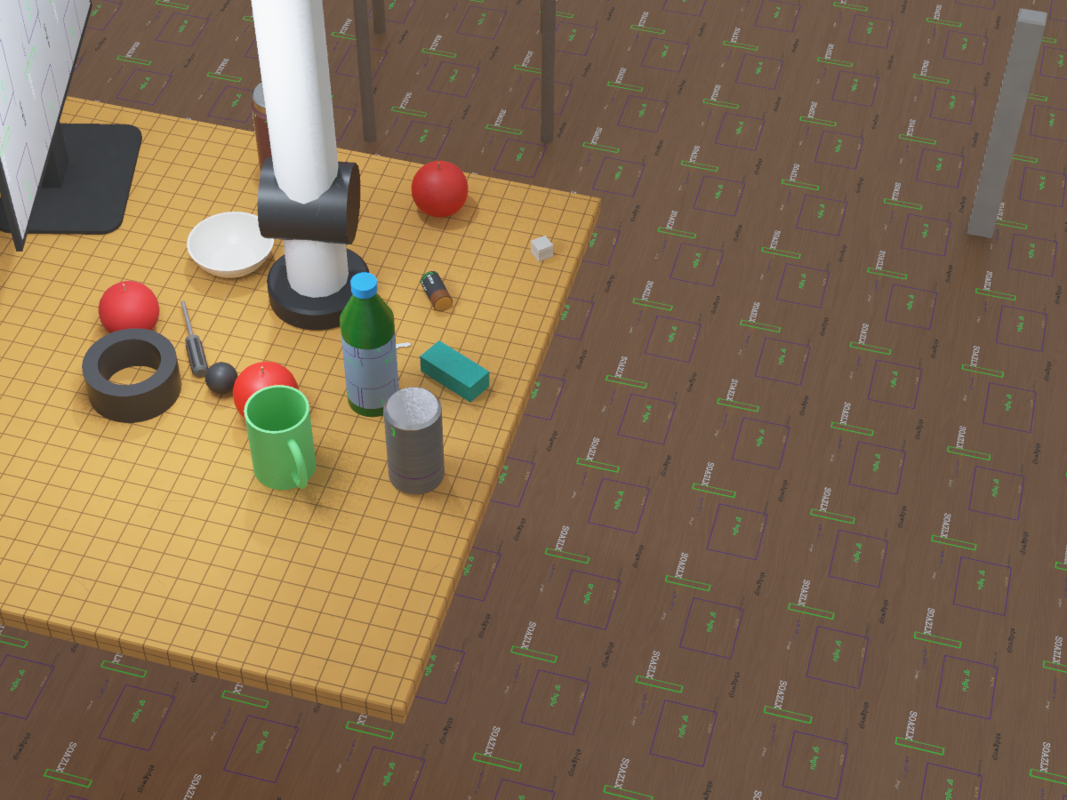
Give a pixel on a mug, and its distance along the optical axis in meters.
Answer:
[280, 437], 2.155 meters

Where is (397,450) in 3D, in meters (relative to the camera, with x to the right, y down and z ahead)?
(-0.156, 0.057, 2.163)

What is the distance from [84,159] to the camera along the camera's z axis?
2.601 m

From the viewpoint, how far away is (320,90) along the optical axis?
7.082 ft

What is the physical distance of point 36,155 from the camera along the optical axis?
2.394 meters

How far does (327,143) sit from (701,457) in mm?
1425

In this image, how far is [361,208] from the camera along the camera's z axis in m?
2.553

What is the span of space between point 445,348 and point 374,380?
4.94 inches

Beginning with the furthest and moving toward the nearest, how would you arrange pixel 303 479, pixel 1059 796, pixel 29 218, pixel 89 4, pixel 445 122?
pixel 445 122, pixel 1059 796, pixel 89 4, pixel 29 218, pixel 303 479

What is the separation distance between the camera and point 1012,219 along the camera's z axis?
3.911 metres

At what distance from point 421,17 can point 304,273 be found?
6.982ft

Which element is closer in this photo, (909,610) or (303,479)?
(303,479)

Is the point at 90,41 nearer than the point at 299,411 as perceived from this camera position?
No

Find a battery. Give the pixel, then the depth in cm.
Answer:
(436, 291), 241.1 cm

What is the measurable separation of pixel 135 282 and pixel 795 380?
1592 millimetres

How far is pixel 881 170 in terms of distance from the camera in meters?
4.012

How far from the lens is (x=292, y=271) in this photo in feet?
7.785

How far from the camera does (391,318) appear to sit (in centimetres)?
221.3

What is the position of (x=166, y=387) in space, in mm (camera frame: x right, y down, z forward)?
(-441, -16, 2282)
